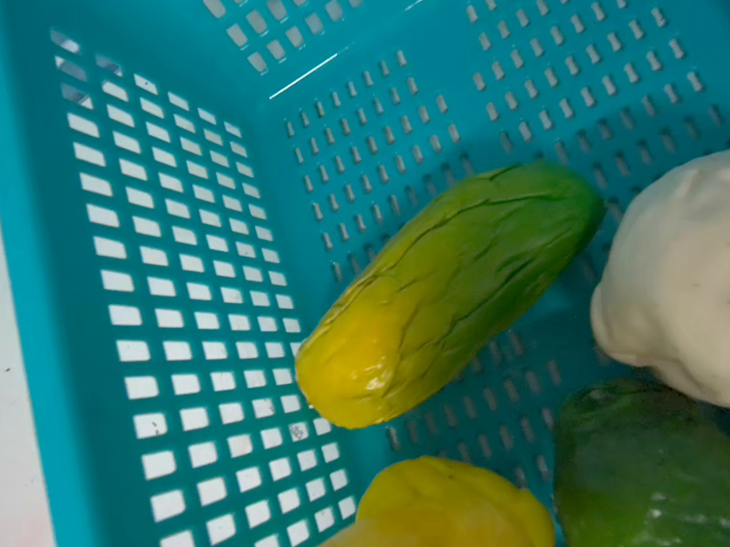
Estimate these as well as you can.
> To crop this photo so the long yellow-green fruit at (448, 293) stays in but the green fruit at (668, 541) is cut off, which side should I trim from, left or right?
right
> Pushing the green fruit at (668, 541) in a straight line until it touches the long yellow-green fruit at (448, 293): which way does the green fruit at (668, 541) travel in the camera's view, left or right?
left
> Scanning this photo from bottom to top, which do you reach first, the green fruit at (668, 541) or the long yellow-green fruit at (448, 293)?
the green fruit
